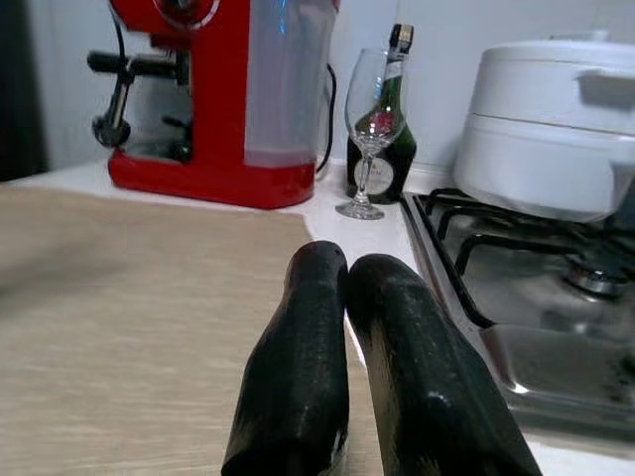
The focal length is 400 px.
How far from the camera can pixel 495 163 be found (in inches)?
17.28

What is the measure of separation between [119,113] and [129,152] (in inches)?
1.90

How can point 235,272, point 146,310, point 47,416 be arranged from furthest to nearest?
point 235,272
point 146,310
point 47,416

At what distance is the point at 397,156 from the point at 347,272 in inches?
18.48

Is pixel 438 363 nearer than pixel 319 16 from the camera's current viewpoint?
Yes

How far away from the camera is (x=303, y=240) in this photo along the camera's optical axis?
0.405 meters

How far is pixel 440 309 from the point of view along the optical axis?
2.95 inches

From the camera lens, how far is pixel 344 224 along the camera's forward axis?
47.4cm

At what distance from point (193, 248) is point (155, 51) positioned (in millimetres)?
364

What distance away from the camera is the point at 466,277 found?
331 mm

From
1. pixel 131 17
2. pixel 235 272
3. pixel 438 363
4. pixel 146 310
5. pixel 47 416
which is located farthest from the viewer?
pixel 131 17

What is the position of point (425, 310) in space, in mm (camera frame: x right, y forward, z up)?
(19, 71, -13)

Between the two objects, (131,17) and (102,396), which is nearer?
(102,396)

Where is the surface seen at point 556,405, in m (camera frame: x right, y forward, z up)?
(0.119, 0.200, -0.085)

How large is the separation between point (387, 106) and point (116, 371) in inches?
17.25

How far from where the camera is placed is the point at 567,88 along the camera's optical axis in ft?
1.267

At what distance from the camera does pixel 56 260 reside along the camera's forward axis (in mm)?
307

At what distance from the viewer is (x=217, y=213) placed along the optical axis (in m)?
0.447

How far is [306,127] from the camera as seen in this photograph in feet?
1.621

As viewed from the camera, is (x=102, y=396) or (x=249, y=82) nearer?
(x=102, y=396)

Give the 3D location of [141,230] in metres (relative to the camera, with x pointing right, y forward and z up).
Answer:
(-0.166, 0.378, 0.004)

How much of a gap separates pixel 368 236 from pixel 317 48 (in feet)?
0.754

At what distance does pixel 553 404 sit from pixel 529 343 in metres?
0.047
